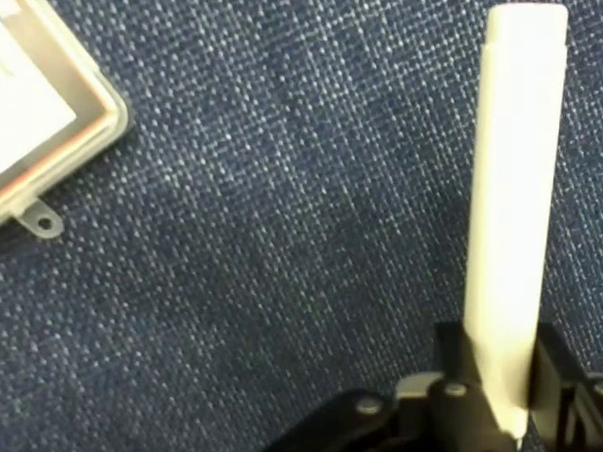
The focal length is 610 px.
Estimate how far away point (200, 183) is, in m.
0.215
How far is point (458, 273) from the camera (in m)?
0.232
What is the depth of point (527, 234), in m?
0.147
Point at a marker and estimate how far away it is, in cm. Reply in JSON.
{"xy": [518, 187], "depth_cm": 14.2}
